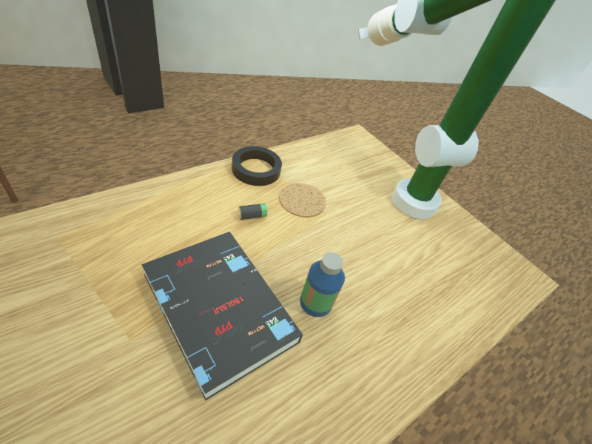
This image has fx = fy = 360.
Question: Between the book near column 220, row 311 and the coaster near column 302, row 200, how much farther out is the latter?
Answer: 8.8 inches

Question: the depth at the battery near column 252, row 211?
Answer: 25.8 inches

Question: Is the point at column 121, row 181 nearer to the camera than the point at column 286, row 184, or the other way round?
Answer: the point at column 286, row 184

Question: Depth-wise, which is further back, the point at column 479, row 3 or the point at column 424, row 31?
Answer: the point at column 424, row 31

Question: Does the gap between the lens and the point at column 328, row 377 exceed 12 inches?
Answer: yes

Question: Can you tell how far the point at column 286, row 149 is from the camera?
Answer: 33.2 inches

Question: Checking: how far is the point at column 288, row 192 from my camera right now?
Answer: 29.0 inches

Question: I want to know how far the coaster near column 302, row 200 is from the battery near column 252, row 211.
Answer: 4.7 inches

